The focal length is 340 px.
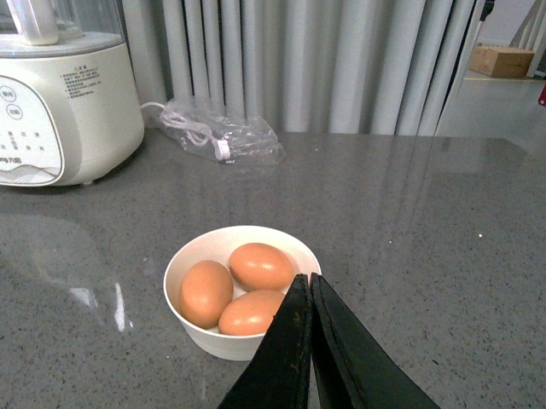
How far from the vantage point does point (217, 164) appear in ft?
1.720

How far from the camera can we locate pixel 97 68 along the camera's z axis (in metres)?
0.401

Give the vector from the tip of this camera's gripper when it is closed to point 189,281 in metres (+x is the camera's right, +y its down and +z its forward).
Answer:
(-0.070, 0.032, 0.152)

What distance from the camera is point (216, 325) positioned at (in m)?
0.246

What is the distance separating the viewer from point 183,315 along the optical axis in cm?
24.6

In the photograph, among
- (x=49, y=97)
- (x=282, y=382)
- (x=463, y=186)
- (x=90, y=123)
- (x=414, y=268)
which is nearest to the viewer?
(x=282, y=382)

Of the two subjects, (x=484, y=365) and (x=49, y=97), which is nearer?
(x=484, y=365)

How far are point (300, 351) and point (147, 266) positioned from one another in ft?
0.948

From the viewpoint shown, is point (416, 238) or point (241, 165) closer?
point (416, 238)

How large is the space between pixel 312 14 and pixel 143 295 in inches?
19.85

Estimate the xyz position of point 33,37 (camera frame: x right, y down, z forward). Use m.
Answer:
(-0.259, -0.185, 0.364)

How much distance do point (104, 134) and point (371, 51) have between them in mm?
453

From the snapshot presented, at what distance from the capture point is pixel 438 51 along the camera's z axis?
0.572m

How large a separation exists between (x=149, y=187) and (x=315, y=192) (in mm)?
224

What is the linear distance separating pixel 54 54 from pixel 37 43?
30mm

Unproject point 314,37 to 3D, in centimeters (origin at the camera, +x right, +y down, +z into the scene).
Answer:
(7.0, -29.3, 57.6)

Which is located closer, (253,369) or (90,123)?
(253,369)

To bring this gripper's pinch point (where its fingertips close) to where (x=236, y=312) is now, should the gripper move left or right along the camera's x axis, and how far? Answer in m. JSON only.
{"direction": "left", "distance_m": 0.033}

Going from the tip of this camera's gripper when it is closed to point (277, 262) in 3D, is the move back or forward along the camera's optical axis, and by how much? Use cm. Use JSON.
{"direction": "forward", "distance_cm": 17.6}

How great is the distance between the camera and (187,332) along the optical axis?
10.37 inches

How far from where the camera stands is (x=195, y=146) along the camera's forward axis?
553 millimetres

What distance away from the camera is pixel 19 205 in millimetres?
412

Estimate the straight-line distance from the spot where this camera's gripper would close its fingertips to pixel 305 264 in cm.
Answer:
17.8

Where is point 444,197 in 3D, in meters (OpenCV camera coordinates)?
(0.228, -0.015, 0.452)

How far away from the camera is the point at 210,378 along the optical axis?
23.2 centimetres

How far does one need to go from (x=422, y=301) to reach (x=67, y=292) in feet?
1.020

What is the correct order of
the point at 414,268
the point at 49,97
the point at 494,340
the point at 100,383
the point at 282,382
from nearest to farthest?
the point at 282,382
the point at 100,383
the point at 494,340
the point at 414,268
the point at 49,97
